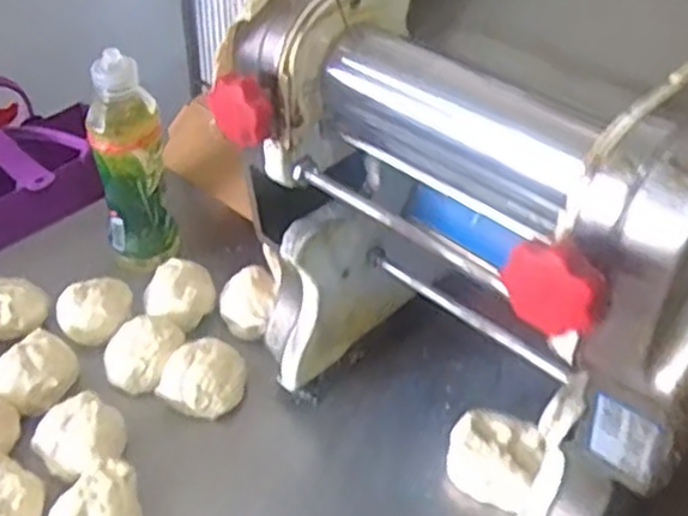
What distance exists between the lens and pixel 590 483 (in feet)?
1.70

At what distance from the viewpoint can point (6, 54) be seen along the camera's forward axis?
4.264 ft

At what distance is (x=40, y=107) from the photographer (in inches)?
54.86

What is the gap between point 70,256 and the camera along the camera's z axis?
814mm

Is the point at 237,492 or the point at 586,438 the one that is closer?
the point at 586,438

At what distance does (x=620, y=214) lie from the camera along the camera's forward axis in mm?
367

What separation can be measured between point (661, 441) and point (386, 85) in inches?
9.25

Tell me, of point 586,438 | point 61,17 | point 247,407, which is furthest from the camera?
point 61,17

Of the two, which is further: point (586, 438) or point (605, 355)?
point (586, 438)

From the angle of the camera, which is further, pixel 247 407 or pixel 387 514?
pixel 247 407

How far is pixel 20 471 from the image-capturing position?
1.991ft

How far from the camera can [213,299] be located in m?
0.76

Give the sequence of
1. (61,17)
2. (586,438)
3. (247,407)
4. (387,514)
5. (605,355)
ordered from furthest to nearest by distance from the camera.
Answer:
(61,17), (247,407), (387,514), (586,438), (605,355)

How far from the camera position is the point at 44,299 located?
29.44 inches

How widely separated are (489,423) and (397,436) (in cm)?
7.6

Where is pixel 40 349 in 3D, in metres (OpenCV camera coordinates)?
(-0.262, 0.080, 0.688)

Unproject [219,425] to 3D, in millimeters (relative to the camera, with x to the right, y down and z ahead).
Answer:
(-105, 140, 687)

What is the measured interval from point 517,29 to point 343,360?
331 mm

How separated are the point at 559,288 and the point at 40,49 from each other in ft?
3.97

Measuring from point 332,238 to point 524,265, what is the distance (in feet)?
0.85

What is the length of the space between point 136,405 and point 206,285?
134 mm

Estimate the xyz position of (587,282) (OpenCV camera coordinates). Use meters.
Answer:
(0.100, 0.010, 0.355)

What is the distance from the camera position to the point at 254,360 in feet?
2.39
